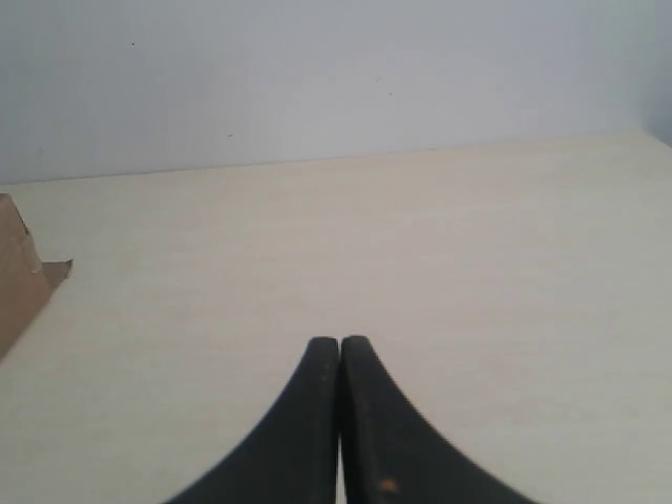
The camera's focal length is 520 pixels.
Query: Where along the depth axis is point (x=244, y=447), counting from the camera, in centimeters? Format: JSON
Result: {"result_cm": 7.3}
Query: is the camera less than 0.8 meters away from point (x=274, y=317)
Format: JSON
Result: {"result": true}
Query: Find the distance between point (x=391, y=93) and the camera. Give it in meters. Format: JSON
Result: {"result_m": 0.688}
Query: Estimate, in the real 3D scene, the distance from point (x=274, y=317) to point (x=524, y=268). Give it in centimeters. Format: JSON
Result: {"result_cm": 23.3}
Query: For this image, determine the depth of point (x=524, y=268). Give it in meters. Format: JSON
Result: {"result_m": 0.480}
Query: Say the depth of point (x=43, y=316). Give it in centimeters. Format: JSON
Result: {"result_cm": 46.3}
